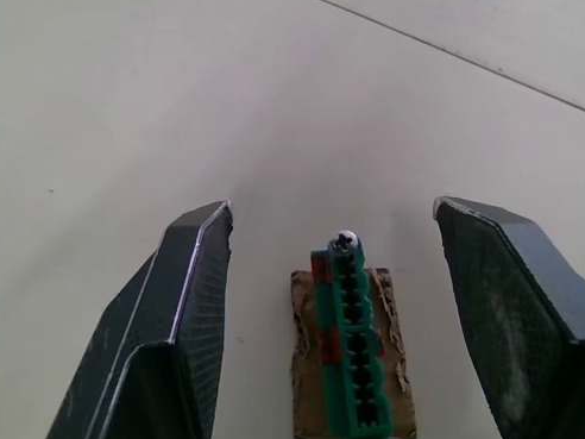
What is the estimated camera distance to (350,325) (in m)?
0.097

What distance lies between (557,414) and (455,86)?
0.365ft

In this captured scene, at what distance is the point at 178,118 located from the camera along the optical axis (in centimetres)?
14.1

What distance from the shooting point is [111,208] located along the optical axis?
0.409 feet

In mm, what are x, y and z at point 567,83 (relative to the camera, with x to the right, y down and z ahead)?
(90, -44, 153)

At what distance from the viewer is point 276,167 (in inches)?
5.21

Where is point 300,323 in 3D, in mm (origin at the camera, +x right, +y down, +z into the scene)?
(2, 23, 106)

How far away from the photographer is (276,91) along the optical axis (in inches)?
5.80

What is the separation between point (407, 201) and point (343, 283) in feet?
0.118

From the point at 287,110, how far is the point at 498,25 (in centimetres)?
8.6

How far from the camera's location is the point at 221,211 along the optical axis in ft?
0.342

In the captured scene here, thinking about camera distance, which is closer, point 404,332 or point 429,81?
point 404,332

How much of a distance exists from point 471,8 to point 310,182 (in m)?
0.098

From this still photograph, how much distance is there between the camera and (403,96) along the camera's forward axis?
0.485 feet

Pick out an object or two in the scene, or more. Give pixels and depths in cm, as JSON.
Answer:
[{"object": "small green-and-red terminal block", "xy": [350, 342], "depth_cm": 9.7}]

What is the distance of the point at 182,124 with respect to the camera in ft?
0.457

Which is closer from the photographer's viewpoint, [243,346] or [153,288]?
[153,288]
